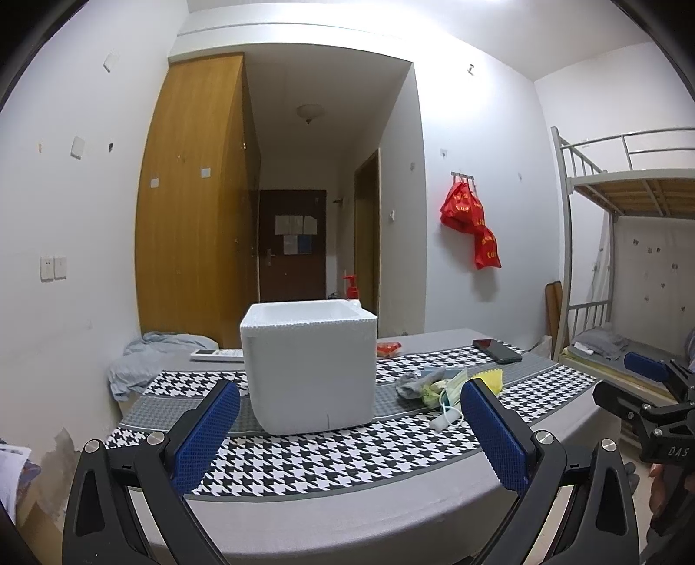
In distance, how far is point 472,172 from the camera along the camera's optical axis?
1.618 m

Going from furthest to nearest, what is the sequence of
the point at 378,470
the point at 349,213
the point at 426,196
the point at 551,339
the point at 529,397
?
1. the point at 349,213
2. the point at 551,339
3. the point at 426,196
4. the point at 529,397
5. the point at 378,470

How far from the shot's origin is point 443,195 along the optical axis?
1.586 metres

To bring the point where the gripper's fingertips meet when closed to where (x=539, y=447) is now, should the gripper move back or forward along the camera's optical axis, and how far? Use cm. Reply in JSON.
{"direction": "back", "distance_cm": 7.3}

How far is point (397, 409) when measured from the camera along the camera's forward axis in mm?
411

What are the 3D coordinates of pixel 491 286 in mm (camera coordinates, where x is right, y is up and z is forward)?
(1055, 119, 1793)

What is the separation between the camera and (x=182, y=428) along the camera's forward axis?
7.2 centimetres

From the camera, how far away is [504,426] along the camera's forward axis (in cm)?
7.3

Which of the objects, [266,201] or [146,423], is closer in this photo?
[146,423]

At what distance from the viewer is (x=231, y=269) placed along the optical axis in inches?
74.30

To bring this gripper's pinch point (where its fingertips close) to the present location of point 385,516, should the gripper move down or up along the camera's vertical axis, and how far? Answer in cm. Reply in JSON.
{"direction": "down", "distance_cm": 17.4}

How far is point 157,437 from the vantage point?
6.2 centimetres

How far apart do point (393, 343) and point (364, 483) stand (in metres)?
0.436

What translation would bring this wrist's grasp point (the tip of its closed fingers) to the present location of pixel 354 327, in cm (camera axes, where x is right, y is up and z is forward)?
(0.7, 0.4, 20.6)

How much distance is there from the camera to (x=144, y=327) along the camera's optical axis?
53.03 inches

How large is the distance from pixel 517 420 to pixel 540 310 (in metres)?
2.561

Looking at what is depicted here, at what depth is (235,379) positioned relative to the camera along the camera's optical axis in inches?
19.78

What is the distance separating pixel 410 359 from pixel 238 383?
39.5cm

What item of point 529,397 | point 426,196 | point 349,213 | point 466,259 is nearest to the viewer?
point 529,397

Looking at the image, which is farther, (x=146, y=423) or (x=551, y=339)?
(x=551, y=339)

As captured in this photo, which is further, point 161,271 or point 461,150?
point 461,150

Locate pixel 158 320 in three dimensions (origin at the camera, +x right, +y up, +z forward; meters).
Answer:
(-1.201, -0.109, 1.368)

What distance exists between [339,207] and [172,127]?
2884 mm

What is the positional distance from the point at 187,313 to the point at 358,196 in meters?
2.311

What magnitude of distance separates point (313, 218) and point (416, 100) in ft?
8.912

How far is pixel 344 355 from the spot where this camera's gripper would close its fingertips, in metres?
0.210

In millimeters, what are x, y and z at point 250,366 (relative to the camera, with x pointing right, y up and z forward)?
(-124, -79, 313)
